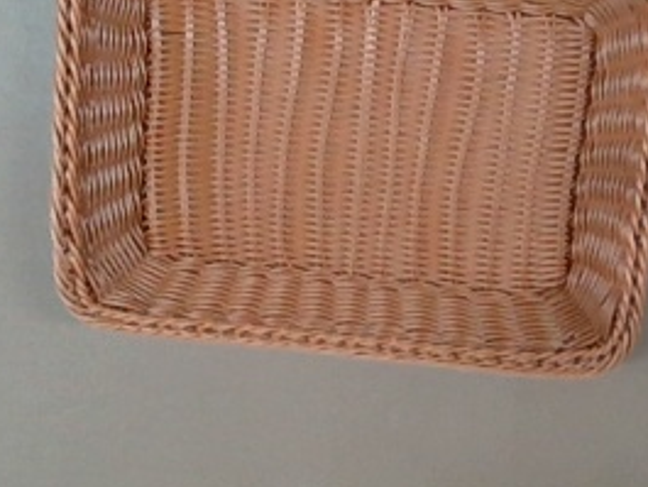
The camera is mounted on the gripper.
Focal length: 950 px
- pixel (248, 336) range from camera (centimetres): 56
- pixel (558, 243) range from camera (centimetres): 59
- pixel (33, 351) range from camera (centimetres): 64
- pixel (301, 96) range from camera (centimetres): 59
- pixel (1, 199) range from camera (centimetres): 63
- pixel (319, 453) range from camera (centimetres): 63
